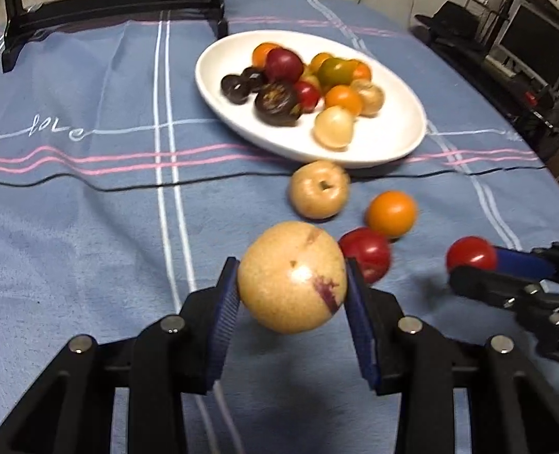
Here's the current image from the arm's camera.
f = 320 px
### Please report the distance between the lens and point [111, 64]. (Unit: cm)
29.8 centimeters.

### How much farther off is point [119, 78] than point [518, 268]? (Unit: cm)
13.8 centimeters.

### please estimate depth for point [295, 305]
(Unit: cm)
10.3 centimeters.

